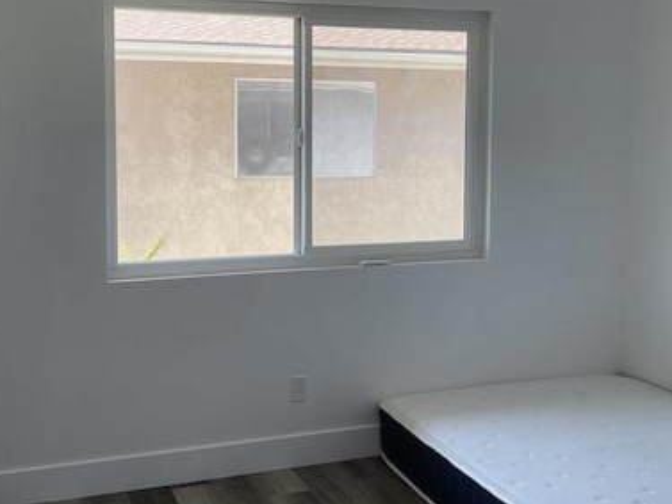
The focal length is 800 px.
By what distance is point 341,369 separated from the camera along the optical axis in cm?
368

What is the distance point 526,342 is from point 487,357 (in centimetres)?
23

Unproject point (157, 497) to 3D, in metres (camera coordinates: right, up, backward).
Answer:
(-0.73, -1.00, -3.32)

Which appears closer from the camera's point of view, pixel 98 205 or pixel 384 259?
pixel 98 205

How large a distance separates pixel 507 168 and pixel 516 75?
0.44 metres

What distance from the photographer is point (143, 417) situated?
11.0 feet

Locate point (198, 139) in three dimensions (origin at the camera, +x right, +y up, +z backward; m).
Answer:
(-0.59, 0.48, -3.38)

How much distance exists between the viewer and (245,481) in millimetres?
3494

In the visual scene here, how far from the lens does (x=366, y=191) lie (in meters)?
3.72

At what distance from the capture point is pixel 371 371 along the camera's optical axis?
3.73 meters

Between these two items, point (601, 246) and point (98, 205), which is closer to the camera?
point (98, 205)

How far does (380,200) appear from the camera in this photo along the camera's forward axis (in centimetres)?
376

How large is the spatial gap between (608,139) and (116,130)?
2.41 metres

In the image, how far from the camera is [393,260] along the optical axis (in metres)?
3.78

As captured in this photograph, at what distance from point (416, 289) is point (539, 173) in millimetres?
843

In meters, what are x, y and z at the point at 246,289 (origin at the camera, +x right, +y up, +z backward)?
(-0.39, -0.16, -3.46)

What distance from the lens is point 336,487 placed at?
3469mm

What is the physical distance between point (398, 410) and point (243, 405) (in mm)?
687

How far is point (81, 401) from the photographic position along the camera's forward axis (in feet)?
10.7

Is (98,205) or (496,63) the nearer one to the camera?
(98,205)

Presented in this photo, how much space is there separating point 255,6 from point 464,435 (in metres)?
2.00
